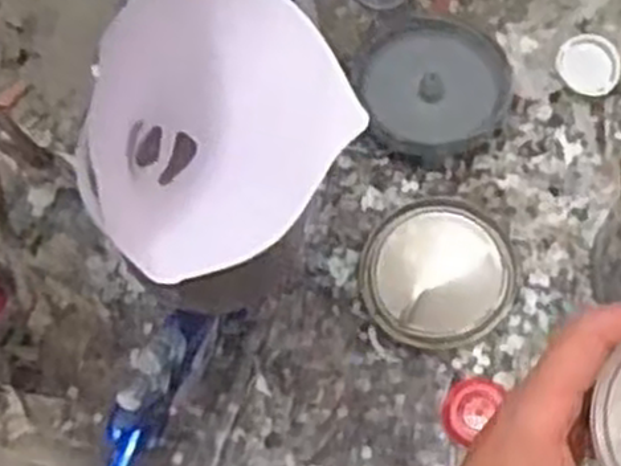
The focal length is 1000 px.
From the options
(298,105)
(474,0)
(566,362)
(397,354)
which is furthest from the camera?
(474,0)

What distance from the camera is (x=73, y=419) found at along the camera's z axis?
0.645 m

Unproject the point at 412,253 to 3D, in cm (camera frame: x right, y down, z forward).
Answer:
(6.5, 1.3, 63.6)

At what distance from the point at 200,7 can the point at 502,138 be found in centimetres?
30.0

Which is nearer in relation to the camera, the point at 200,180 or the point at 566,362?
the point at 566,362

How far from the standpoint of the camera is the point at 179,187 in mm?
436

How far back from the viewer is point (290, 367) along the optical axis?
630mm

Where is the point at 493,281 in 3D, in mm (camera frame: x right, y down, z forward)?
(115, 30, 619)

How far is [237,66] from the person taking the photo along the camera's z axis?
16.86 inches

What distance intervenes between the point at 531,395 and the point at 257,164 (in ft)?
0.491

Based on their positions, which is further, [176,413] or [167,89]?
[176,413]

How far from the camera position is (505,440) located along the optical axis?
0.344 metres

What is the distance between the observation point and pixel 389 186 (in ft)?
2.184

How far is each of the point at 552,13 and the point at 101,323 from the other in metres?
0.374

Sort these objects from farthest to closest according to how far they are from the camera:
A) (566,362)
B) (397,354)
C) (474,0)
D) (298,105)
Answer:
(474,0) → (397,354) → (298,105) → (566,362)

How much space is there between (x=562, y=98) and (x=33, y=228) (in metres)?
0.365

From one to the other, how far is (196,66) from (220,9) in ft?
0.090

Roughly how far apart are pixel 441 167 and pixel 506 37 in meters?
0.111

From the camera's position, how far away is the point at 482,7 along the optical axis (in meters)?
0.706

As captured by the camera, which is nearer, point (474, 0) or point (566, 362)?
point (566, 362)

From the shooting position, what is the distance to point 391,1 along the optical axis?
2.284 ft

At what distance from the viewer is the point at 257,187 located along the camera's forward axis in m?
0.413

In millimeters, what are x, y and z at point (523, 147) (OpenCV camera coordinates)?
(143, -57, 662)
